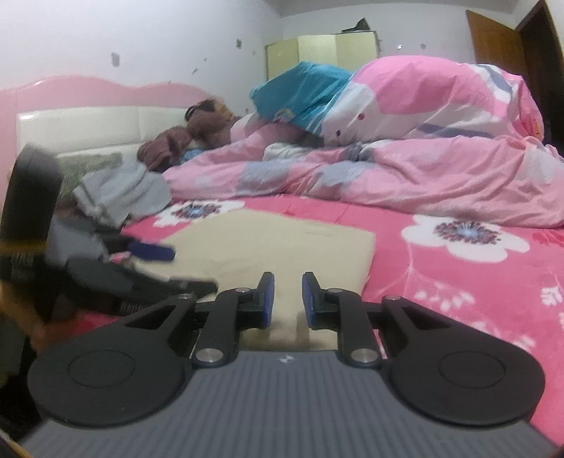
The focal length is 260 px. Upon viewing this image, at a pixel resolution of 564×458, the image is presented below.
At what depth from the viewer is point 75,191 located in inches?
20.64

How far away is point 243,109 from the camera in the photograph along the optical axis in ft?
6.710

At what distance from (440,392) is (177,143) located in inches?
47.36

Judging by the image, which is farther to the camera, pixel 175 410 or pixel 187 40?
pixel 187 40

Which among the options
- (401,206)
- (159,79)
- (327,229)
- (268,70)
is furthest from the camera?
(268,70)

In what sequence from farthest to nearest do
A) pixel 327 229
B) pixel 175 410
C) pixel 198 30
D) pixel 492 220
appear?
1. pixel 198 30
2. pixel 492 220
3. pixel 327 229
4. pixel 175 410

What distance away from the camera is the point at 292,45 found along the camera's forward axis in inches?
82.10

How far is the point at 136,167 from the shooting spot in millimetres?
706

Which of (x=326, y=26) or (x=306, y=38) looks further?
(x=326, y=26)

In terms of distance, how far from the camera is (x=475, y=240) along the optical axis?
0.357 m

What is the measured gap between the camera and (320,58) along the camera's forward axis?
2041mm

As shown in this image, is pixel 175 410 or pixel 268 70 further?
pixel 268 70

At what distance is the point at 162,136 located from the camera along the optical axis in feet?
3.460

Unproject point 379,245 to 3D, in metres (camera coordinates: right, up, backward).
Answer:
(0.142, -0.043, -0.382)

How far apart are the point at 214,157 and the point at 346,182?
56.7 cm

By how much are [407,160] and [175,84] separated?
1367 mm

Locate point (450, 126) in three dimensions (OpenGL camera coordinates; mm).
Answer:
(451, 250, -593)

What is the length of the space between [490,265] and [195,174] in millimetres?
766

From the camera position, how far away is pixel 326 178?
0.708 metres

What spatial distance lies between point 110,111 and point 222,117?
55.8 cm

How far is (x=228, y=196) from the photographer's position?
0.753m

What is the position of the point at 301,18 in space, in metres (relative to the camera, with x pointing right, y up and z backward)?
(0.175, 2.294, -2.395)

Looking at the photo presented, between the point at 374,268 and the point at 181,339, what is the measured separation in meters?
0.277
